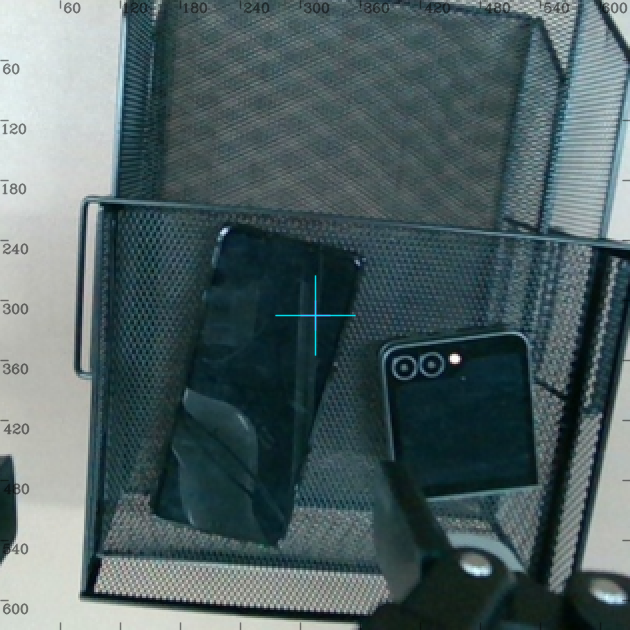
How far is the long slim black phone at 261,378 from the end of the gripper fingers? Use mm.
approx 152 millimetres
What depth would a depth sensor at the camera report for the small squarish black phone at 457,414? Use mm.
Around 298 millimetres.
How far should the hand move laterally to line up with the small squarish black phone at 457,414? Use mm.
About 118 millimetres right.
